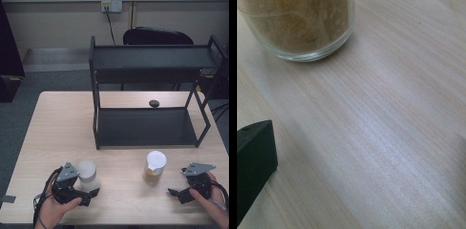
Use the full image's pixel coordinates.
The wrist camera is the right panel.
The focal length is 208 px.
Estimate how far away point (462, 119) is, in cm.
14.6
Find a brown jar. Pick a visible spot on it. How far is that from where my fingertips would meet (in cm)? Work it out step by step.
Where the fingertips would meet: at (374, 126), depth ≈ 11.2 cm
Brown jar: at (299, 28), depth ≈ 14.5 cm
Ahead = object depth - fingertip depth = 14.5 - 11.2 = 3.3 cm
Right of the fingertips ≈ -5.0 cm
Down from the fingertips ≈ -6.6 cm
Straight-line distance = sqrt(ahead^2 + right^2 + down^2) = sqrt(3.3^2 + (-5.0)^2 + (-6.6)^2) = 8.9 cm
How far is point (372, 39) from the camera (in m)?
0.18
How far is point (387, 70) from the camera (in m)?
0.17
